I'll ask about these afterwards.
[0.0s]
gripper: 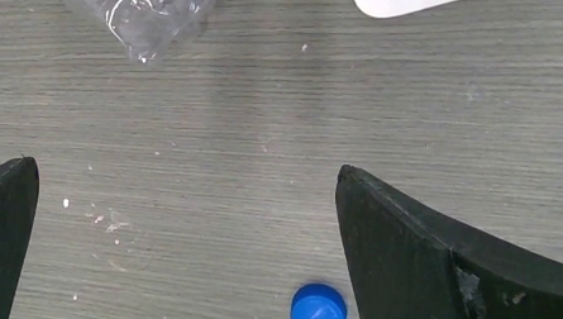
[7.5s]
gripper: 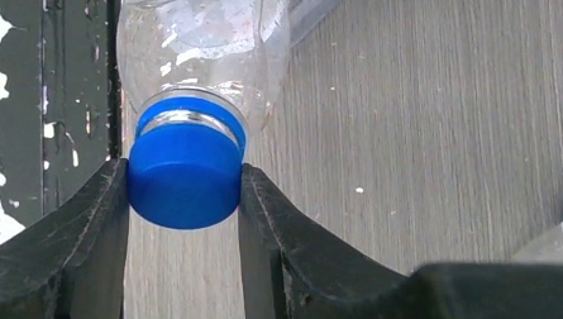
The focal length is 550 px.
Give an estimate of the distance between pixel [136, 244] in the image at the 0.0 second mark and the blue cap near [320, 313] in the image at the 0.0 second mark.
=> 11.4 centimetres or so.
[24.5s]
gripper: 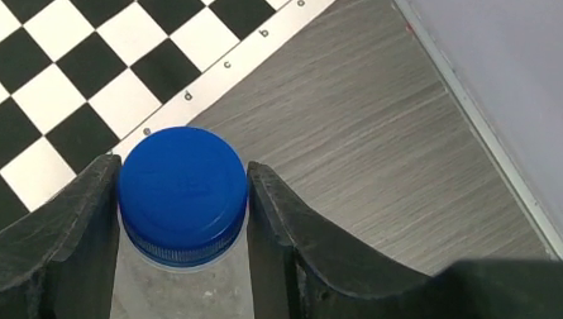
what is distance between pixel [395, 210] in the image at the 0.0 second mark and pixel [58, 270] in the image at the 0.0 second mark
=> About 28.7 centimetres.
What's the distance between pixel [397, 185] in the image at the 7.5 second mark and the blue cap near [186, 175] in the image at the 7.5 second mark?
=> I get 32.4 centimetres.
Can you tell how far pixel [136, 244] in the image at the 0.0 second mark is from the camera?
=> I'd say 32.8 centimetres.
